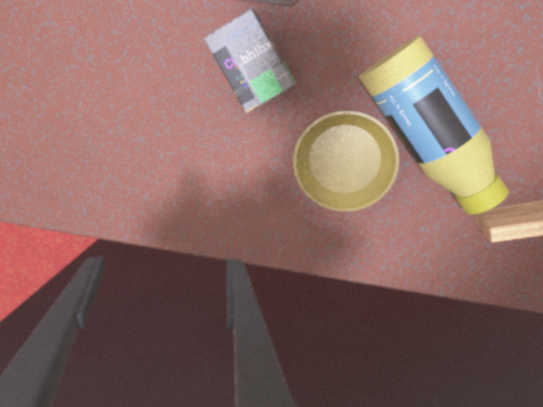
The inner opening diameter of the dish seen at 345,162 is 7.0 cm.
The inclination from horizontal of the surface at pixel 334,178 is 0 degrees.
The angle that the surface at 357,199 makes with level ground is 45 degrees.
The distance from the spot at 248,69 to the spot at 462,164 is 15.2 cm.
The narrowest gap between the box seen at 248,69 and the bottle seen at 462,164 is 4.3 cm.
